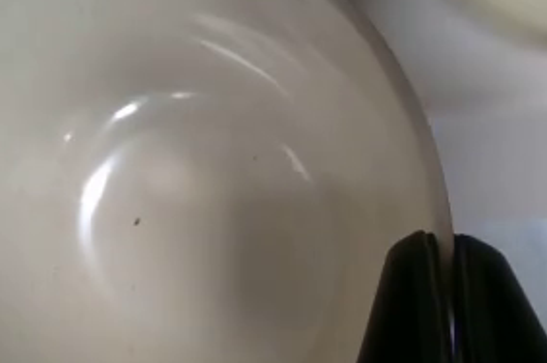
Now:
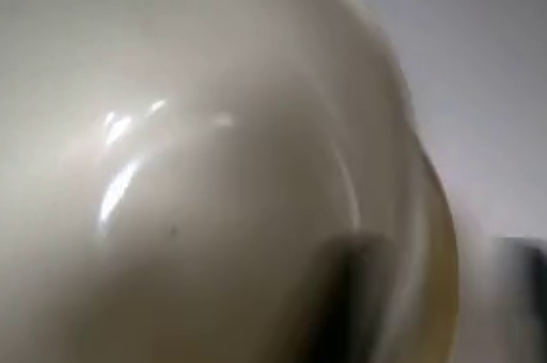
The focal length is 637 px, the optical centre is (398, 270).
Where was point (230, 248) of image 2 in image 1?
out of view
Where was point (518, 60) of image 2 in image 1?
out of view
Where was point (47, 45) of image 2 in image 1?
out of view
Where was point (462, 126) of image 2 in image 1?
out of view
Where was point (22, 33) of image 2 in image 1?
out of view
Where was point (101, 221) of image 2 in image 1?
out of view
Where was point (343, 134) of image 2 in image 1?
out of view
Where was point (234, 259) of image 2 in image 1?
out of view
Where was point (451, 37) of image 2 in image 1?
out of view
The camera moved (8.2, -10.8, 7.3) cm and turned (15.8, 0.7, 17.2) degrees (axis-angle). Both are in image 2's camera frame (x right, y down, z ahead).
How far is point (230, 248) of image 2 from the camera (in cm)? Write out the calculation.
In image 1: out of view, so can't triangulate
Estimated depth: about 15.9 cm
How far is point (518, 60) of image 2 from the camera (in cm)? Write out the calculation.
In image 1: out of view, so can't triangulate
Estimated depth: about 20.6 cm
